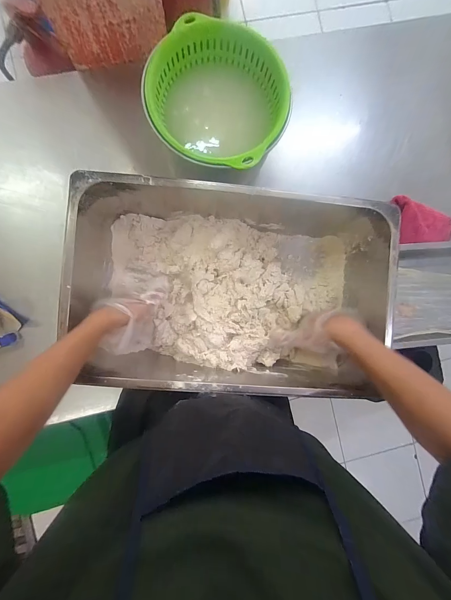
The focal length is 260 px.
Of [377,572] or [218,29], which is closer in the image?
[377,572]

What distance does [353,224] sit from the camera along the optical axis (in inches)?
21.26

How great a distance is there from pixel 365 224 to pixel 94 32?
619 millimetres

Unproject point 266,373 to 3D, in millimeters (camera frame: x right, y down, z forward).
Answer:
(76, 136, 485)

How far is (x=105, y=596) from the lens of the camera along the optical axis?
16.3cm

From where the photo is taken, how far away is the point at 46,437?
0.80m

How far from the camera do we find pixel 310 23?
149.0 cm

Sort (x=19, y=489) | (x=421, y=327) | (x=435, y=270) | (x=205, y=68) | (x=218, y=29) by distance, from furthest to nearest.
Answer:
1. (x=19, y=489)
2. (x=435, y=270)
3. (x=421, y=327)
4. (x=205, y=68)
5. (x=218, y=29)

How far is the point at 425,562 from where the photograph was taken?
0.604 ft

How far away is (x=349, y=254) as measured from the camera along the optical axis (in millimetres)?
546

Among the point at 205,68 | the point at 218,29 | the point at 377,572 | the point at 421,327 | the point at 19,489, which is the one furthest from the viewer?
the point at 19,489

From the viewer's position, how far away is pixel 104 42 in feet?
1.69

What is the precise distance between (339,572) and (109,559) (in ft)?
0.51

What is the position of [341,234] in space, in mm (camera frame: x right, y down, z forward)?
(241, -135, 549)

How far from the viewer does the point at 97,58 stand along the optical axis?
0.54 metres

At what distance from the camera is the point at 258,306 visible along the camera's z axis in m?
0.52

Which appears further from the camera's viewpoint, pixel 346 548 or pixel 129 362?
pixel 129 362

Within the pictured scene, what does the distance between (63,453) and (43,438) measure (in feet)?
0.26

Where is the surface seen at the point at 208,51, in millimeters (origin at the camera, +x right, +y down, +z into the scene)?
(-28, -427, 460)

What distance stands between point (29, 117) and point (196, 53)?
0.37 metres

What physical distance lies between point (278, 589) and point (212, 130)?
0.57m

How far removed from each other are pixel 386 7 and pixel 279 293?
2.03 m
